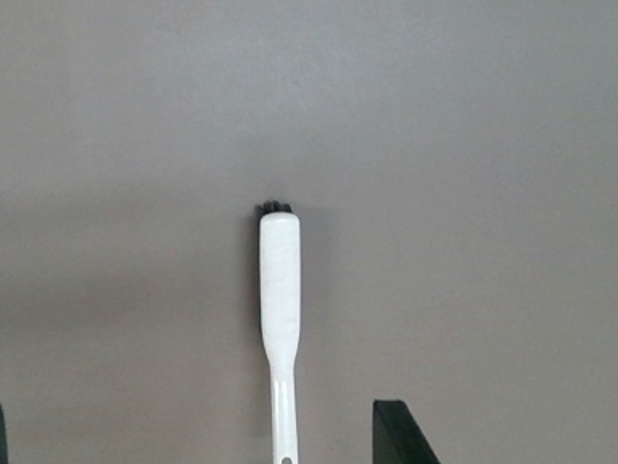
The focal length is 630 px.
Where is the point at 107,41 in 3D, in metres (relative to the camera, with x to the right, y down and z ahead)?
(-0.196, -0.186, 0.577)

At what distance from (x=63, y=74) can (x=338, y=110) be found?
10.84 inches

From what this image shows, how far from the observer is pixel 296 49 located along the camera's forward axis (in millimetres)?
610

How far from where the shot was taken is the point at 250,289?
0.650 m

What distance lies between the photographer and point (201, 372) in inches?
25.95

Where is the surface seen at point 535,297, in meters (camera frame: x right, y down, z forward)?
(0.238, 0.068, 0.704)

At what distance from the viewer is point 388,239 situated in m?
0.665

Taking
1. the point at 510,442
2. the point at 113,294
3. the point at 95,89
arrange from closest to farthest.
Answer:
the point at 95,89
the point at 113,294
the point at 510,442

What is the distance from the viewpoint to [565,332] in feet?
2.357

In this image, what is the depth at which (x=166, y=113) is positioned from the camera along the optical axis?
1.970 feet

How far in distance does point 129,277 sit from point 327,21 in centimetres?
32.6

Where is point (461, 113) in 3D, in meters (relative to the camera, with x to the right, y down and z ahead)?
(0.153, -0.122, 0.652)

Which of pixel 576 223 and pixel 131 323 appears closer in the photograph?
pixel 131 323

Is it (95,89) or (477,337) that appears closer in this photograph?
(95,89)

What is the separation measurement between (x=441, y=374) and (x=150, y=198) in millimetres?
364

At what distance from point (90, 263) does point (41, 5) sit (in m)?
0.259

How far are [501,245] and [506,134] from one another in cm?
11.7

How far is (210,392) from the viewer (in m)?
0.665

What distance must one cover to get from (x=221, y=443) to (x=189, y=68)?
39.7 centimetres

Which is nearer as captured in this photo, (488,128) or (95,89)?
(95,89)

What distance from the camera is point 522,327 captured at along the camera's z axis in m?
0.709

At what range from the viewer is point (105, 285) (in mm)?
624

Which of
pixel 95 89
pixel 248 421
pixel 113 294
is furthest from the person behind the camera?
pixel 248 421
